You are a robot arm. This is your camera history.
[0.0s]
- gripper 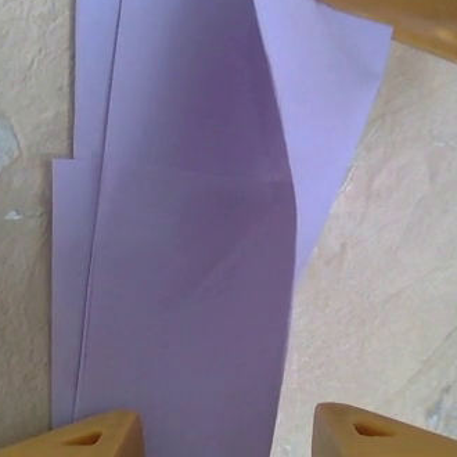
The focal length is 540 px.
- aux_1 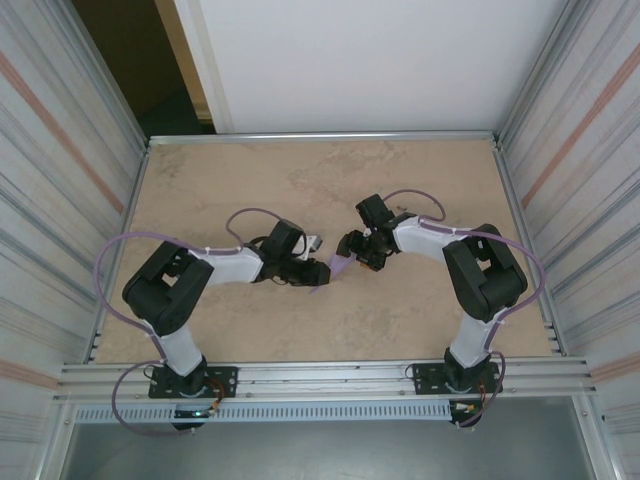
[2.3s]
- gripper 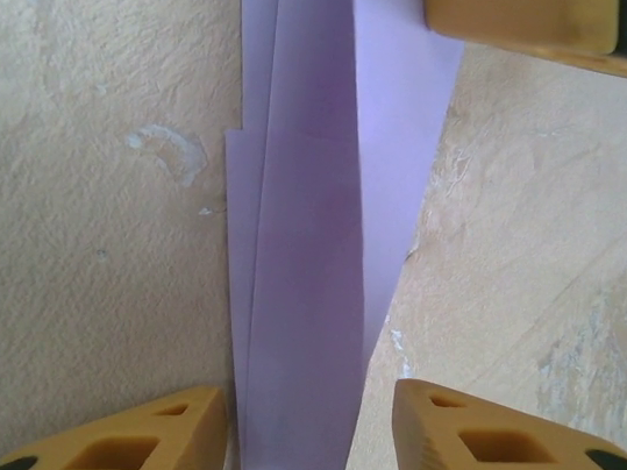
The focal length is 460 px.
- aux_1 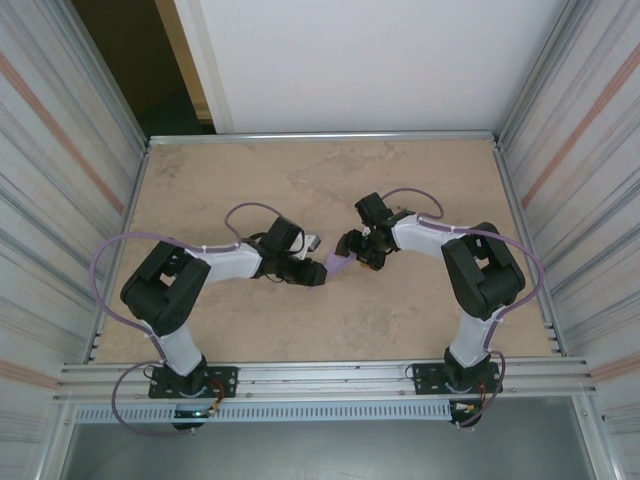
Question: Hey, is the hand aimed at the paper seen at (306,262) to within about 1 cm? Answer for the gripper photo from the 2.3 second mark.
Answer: no

